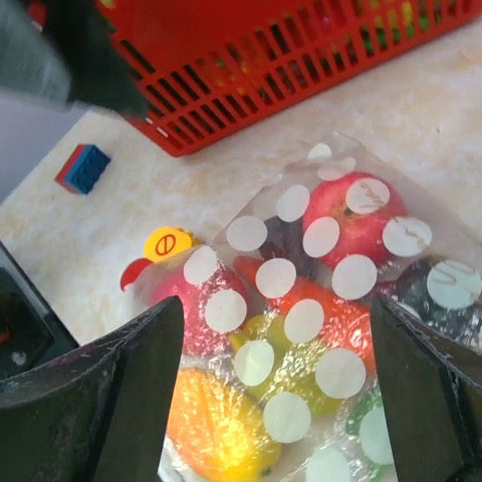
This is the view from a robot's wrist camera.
Need to move the gripper toward the orange carrot at (345, 331) — which way sideways should it go?

right

Looking from the bagged food at (342, 238) in the image, is the orange carrot at (345, 331) up or down?

down

Hey, are your fingertips off to the right of the bagged food at (342, 238)? (yes/no)

No

Along the gripper's pointing axis, does a displacement of 0.03 m bring the fingertips beyond the plane level with the orange carrot at (345, 331)? (yes/no)

No

